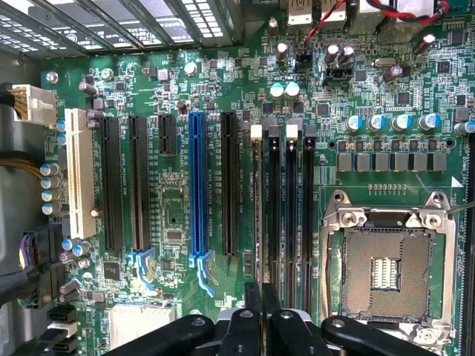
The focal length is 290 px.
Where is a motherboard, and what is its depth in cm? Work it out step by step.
Position in the image: (269, 159)
Opposite edges: (56, 184), (467, 183)
Span in the image = sqrt((467 - 56)^2 + (184 - 183)^2) = 411 px
Actual span ≈ 26.7 cm
Distance = focal length * actual span / span in the image = 290 * 26.7 / 411 = 18.8 cm
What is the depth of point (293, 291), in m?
0.19
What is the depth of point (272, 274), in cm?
18.9
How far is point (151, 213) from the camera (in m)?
0.20
